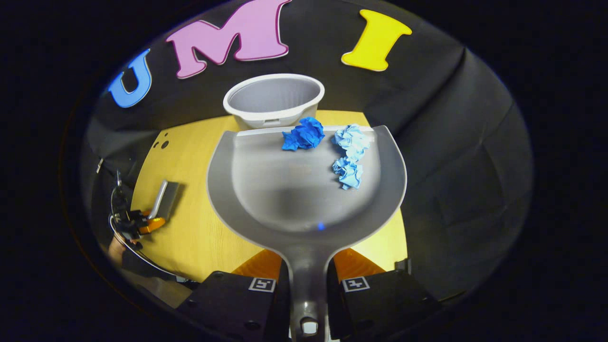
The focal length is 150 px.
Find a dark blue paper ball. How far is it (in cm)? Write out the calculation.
Location: (304, 134)
Endpoints: (283, 135), (323, 132)
Apparent span = √((323 - 283)² + (135 - 132)²) = 40 px
True span ≈ 4.7 cm
Distance from the camera = focal length × true span / apparent span = 150 × 4.7 / 40 = 17.6 cm
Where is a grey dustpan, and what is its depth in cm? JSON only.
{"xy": [294, 199], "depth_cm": 16.2}
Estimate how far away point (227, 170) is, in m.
0.16
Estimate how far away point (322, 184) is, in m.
0.17
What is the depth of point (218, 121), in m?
0.39
